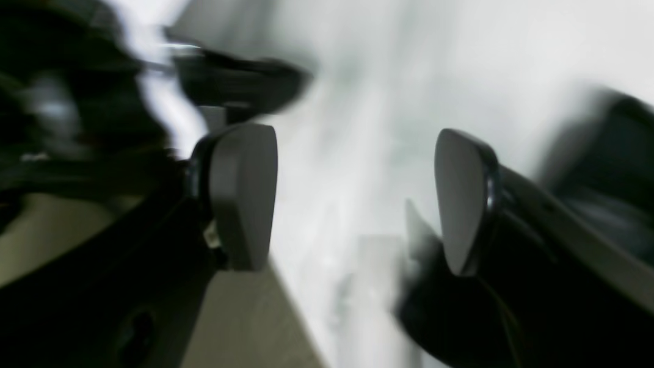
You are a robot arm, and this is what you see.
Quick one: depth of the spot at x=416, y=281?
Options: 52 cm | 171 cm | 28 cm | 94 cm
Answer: 28 cm
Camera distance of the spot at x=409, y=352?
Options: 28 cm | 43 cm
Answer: 28 cm
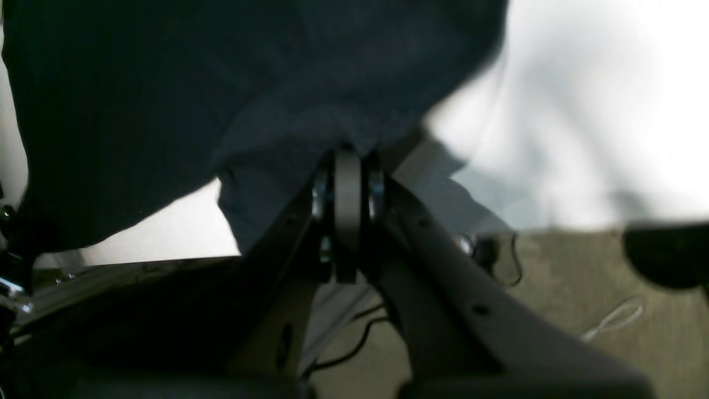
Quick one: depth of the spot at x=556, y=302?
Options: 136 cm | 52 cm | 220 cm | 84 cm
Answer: 84 cm
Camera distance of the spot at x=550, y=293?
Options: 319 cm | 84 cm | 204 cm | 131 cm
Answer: 84 cm
